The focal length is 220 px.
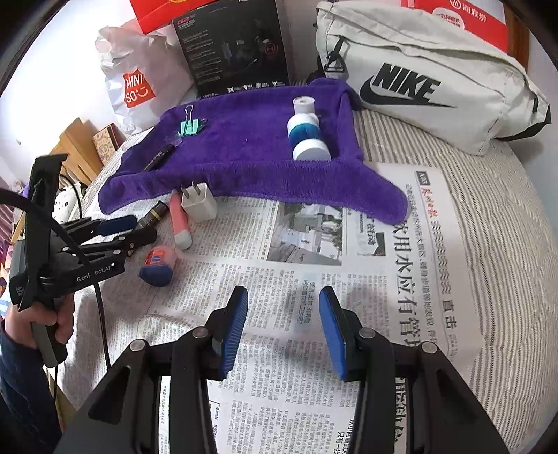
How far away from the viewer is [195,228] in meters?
0.204

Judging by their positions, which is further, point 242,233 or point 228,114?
point 228,114

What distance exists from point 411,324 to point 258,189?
0.175 metres

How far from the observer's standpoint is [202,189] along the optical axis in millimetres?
192

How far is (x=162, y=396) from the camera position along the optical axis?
0.379ft

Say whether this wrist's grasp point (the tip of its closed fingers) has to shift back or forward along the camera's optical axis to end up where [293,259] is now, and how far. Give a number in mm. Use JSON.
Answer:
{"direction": "forward", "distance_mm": 41}

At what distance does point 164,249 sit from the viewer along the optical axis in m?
0.174

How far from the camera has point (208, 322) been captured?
3.35 inches

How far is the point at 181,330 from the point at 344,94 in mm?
336

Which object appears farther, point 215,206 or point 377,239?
point 215,206

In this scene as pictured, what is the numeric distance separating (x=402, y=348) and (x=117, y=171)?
1.246 ft

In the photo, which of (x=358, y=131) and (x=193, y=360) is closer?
(x=193, y=360)

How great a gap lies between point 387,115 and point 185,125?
332 mm

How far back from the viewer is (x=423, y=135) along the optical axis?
9.33 inches

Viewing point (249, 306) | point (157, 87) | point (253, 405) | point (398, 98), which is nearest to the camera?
point (253, 405)

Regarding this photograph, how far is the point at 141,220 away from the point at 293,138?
196 mm

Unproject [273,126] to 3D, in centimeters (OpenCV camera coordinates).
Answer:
(-1.5, -15.7, 27.4)

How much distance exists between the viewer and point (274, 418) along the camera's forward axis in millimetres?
106

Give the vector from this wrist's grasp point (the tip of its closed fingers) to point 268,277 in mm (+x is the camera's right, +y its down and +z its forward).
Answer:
(-13, -6, 36)

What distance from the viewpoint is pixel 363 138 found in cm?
24.2

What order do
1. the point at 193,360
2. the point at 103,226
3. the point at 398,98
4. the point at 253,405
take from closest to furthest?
the point at 193,360 → the point at 253,405 → the point at 103,226 → the point at 398,98

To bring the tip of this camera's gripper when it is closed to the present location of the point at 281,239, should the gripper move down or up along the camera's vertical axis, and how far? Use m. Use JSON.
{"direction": "up", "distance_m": 0.035}

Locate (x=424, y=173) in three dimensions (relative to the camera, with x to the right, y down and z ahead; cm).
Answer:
(14.8, -6.7, 18.4)

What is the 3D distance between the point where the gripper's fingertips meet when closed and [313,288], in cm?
3.2

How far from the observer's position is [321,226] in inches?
7.18

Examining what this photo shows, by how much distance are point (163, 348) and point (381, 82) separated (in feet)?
1.157

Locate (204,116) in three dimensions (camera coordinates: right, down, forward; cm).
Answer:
(-14.6, -22.2, 33.0)
